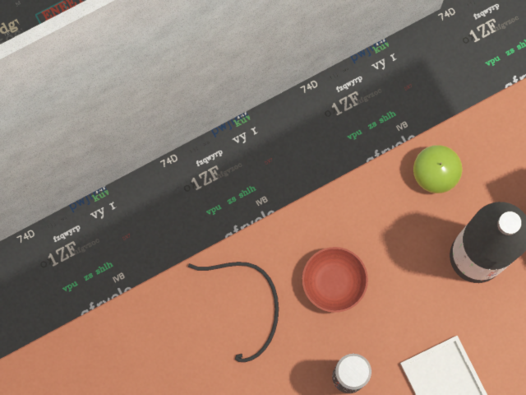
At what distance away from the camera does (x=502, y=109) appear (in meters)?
2.206

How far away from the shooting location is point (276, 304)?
7.027ft

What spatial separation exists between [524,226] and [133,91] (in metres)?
0.856

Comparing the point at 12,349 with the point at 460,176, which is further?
the point at 12,349

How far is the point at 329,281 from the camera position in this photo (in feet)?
7.056

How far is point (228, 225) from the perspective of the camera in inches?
116.79

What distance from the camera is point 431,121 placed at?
300.7 cm

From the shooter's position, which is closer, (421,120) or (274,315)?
(274,315)

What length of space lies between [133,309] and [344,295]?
33.7 cm

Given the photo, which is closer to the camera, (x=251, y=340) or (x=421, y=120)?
(x=251, y=340)

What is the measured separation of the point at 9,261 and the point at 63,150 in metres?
0.477

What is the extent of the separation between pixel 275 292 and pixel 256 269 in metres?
0.049

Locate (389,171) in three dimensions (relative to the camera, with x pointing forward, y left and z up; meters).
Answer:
(2.188, -0.206, 0.042)

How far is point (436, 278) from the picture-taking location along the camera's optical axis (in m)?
2.154

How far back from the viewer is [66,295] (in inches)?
115.78

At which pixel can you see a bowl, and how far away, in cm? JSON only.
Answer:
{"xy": [334, 279], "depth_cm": 215.1}

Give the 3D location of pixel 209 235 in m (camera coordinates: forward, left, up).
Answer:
(2.963, 0.116, -0.084)

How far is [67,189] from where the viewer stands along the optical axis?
2857 mm
